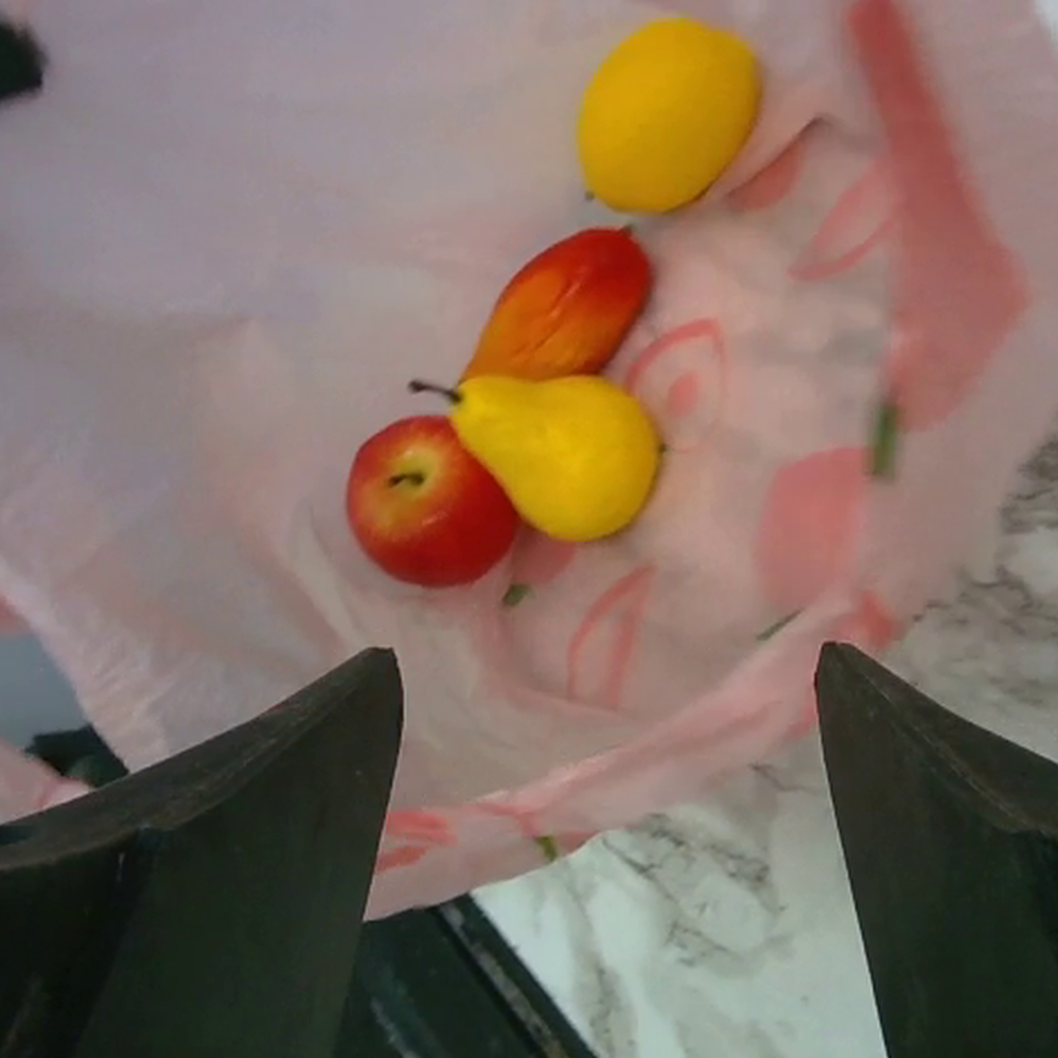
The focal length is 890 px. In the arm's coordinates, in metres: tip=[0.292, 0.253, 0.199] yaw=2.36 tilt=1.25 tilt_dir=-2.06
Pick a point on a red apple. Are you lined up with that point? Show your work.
Red apple: pixel (429, 513)
Where the gripper would land if lowered vertically: (1004, 719)
Gap right in the image ~ -0.200 m
Gap up in the image ~ 0.093 m
Image right, in the arm's axes = (cos(yaw), sin(yaw)) = (cos(2.36), sin(2.36)) = (-0.710, 0.704)
Image up, in the arm's axes = (-sin(yaw), cos(yaw)) = (-0.704, -0.710)
Move = gap right * image right + gap up * image up = -0.200 * (-0.710, 0.704) + 0.093 * (-0.704, -0.710) = (0.077, -0.207) m
Goal = tip + move = (0.292, 0.253) + (0.077, -0.207) = (0.369, 0.046) m
Distance to move = sqrt(0.077**2 + (-0.207)**2) = 0.221 m
Lined up (within 0.02 m)? 0.221 >= 0.02, so no
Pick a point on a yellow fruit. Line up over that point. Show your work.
Yellow fruit: pixel (571, 441)
Where the gripper would land if lowered vertically: (1004, 719)
Gap right in the image ~ -0.139 m
Gap up in the image ~ 0.114 m
Image right, in the arm's axes = (cos(yaw), sin(yaw)) = (cos(2.36), sin(2.36)) = (-0.710, 0.704)
Image up, in the arm's axes = (-sin(yaw), cos(yaw)) = (-0.704, -0.710)
Move = gap right * image right + gap up * image up = -0.139 * (-0.710, 0.704) + 0.114 * (-0.704, -0.710) = (0.018, -0.179) m
Goal = tip + move = (0.292, 0.253) + (0.018, -0.179) = (0.310, 0.074) m
Distance to move = sqrt(0.018**2 + (-0.179)**2) = 0.180 m
Lined up before the move (within 0.02 m)? 0.180 >= 0.02, so no
